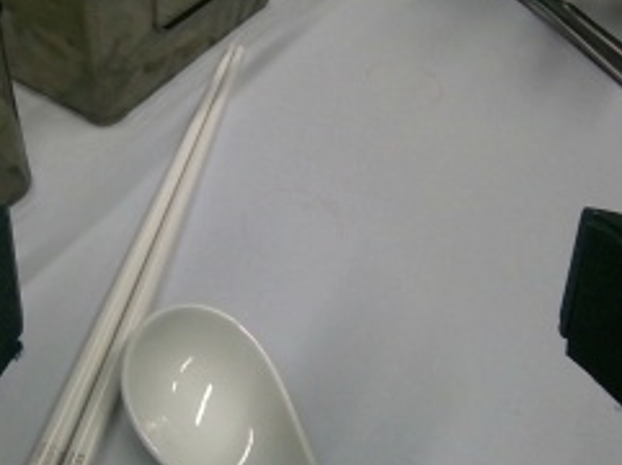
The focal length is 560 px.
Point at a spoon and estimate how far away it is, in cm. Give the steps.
Location: (215, 419)
Edges: (147, 449), (281, 389)
Size in the image = √((281 − 147)² + (449 − 389)²) = 147 px
Physical size ≈ 4.2 cm
Distance from the camera = focal length × physical size ÷ size in the image = 560 × 4.2 ÷ 147 = 16.0 cm
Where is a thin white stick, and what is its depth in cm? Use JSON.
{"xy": [47, 455], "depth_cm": 15.5}
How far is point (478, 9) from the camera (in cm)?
35.8
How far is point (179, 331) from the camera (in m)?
0.166
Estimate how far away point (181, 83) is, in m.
0.276
